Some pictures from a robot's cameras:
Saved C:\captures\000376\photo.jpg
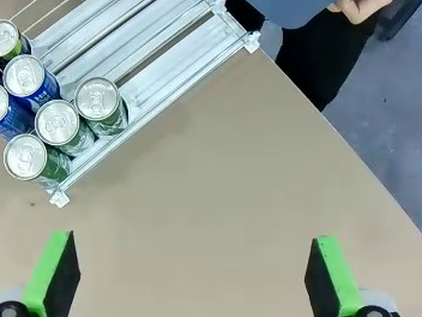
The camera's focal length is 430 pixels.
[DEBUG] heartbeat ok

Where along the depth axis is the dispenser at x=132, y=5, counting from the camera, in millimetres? 628
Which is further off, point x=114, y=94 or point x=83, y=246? point x=83, y=246
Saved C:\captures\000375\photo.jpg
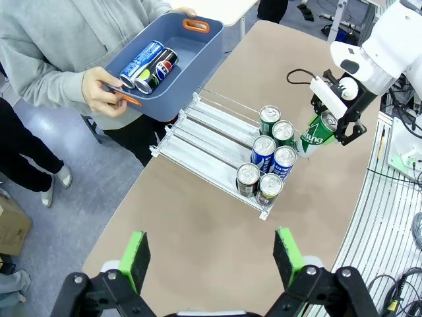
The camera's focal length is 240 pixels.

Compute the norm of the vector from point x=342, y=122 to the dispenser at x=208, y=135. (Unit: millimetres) 393
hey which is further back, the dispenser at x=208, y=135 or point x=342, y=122 dispenser at x=208, y=135
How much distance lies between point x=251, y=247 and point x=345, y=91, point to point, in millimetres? 426
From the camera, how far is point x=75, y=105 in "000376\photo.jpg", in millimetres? 472
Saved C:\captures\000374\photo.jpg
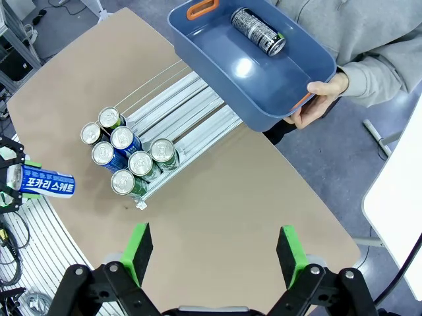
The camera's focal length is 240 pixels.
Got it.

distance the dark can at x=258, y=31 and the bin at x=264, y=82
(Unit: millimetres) 107
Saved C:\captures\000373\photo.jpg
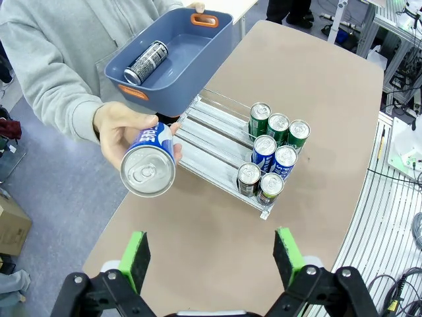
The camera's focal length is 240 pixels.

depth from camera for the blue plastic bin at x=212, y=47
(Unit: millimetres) 466
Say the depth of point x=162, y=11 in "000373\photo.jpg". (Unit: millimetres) 612
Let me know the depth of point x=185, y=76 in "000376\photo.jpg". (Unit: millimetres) 621
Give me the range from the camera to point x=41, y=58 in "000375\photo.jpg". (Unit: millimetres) 450
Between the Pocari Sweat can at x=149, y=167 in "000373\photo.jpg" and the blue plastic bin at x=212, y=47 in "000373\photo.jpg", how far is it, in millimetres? 321
